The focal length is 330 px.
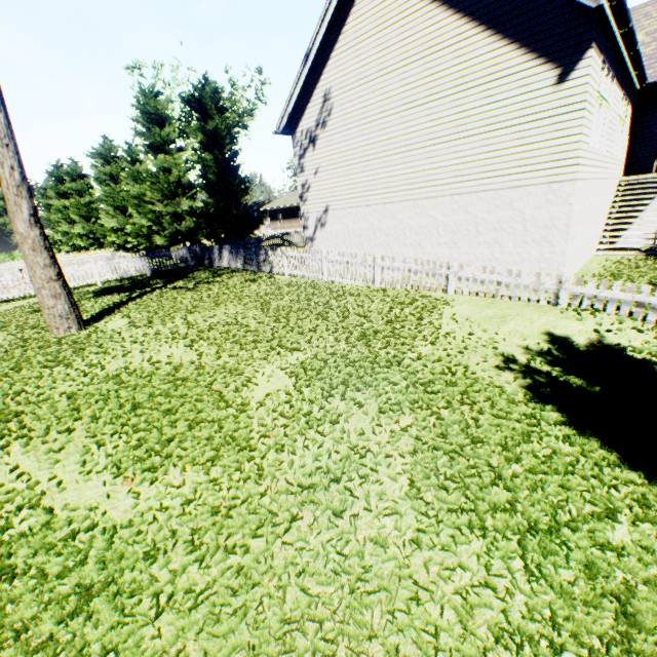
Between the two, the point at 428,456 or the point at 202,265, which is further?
the point at 202,265

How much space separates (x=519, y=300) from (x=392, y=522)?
695 cm

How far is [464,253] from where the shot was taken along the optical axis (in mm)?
10477

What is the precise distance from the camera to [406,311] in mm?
8117

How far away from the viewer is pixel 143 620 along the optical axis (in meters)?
2.39

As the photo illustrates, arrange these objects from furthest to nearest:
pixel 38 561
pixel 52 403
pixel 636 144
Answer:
pixel 636 144, pixel 52 403, pixel 38 561

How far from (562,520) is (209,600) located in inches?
116

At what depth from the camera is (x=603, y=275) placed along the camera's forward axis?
9.44m

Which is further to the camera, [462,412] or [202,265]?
[202,265]

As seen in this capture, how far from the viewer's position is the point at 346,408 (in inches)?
173

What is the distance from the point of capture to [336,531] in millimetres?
2859

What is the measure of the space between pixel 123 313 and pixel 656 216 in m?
21.8

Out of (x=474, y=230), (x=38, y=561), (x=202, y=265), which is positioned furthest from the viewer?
(x=202, y=265)

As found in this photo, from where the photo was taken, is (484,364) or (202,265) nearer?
(484,364)

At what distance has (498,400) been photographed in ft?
14.5

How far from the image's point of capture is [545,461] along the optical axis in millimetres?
3453

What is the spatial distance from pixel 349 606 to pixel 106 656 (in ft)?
5.45

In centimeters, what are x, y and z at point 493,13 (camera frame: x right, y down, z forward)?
(411, -786, 820)

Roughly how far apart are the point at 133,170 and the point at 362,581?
123 feet

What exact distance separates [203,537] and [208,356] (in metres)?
4.07

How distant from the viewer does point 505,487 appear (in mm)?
3176

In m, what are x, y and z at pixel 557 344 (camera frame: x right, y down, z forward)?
(4.21, 0.29, 6.02)

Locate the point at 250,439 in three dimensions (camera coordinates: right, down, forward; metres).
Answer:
(-0.96, 1.38, 4.06)
